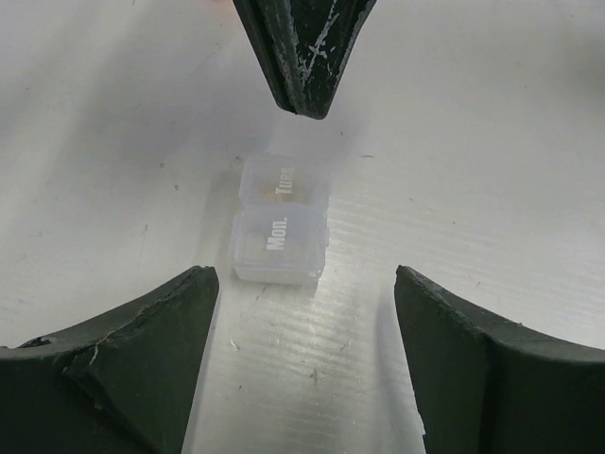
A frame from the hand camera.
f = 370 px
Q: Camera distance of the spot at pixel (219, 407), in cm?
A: About 14.5 centimeters.
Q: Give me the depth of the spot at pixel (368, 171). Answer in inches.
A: About 7.8 inches.
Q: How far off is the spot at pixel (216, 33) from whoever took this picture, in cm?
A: About 24.1 centimeters.
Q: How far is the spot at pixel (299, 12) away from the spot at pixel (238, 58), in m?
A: About 0.151 meters.
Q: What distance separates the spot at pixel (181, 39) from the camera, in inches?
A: About 9.4 inches.
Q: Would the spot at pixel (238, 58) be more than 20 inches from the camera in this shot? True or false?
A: False.
